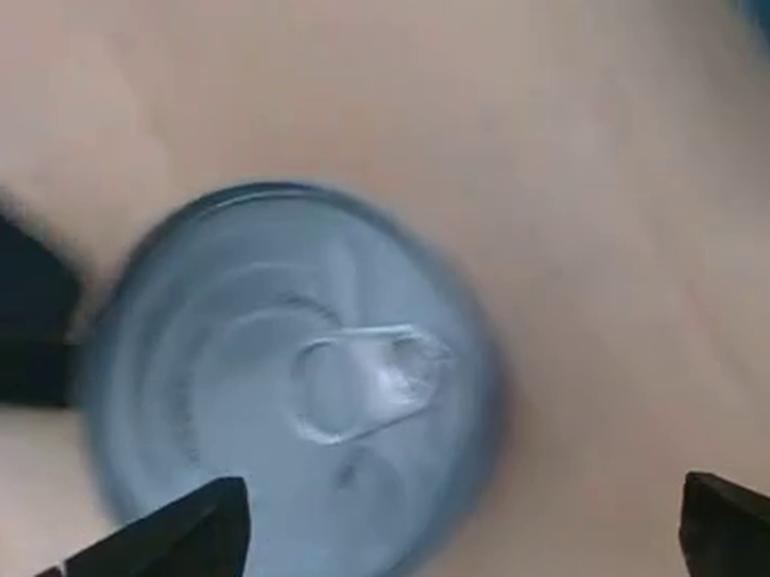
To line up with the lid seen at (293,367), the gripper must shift left.
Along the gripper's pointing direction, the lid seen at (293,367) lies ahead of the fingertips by 52 millimeters.
